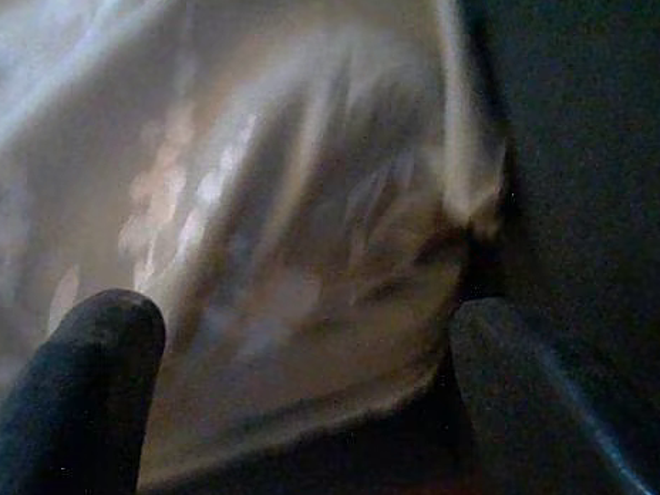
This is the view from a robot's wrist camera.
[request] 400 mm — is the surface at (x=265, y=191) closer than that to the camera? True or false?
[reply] True.
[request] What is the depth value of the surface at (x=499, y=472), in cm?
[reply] 8.6 cm.
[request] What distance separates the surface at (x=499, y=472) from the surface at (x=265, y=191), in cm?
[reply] 15.8 cm.
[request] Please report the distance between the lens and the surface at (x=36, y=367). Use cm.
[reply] 6.5 cm.
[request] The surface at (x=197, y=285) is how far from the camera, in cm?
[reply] 22.0 cm.
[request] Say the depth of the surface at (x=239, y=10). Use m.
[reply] 0.238 m.
